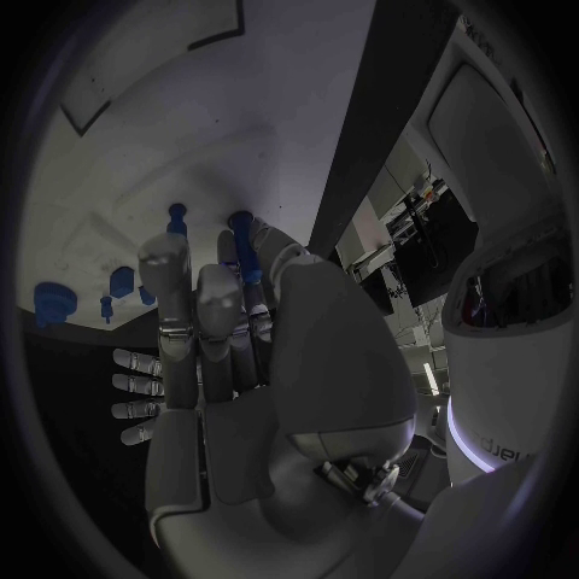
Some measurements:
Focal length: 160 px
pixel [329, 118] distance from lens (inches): 3.2
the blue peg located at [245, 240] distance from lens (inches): 4.6
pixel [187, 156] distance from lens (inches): 2.6
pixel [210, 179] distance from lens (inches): 3.3
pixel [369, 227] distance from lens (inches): 51.9
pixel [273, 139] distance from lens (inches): 3.2
